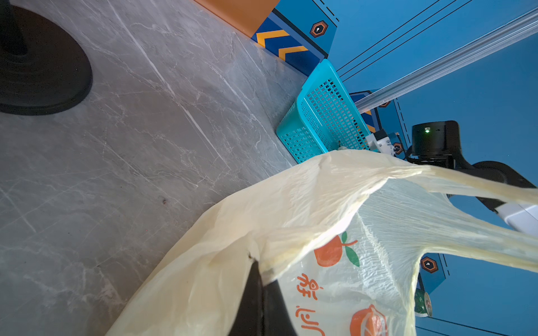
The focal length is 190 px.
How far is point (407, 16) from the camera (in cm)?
49.5
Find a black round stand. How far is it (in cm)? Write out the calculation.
Pixel: (45, 69)
Opposite edges: (46, 18), (46, 114)
Size in the image = 114 - 18 = 96 px
True size ≈ 10.9 cm
Depth = focal length · true size / size in the image = 190 · 10.9 / 96 = 21.6 cm
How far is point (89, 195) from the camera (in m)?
0.217
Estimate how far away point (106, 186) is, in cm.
22.9
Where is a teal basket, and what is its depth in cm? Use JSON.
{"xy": [322, 124], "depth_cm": 60.2}
